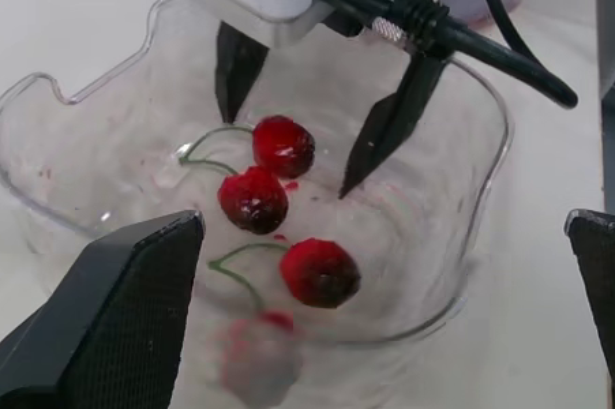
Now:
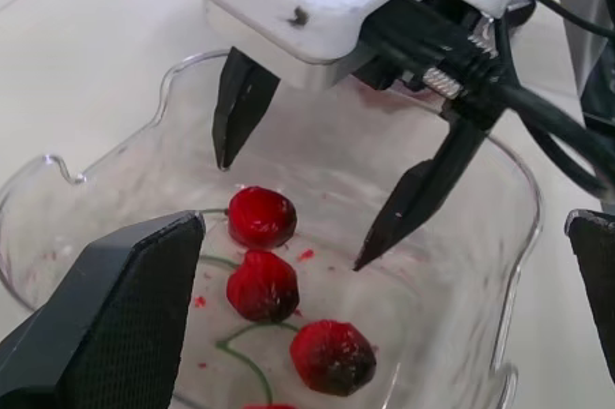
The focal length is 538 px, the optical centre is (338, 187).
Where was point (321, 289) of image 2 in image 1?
[307, 216]
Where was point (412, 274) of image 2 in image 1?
[391, 202]
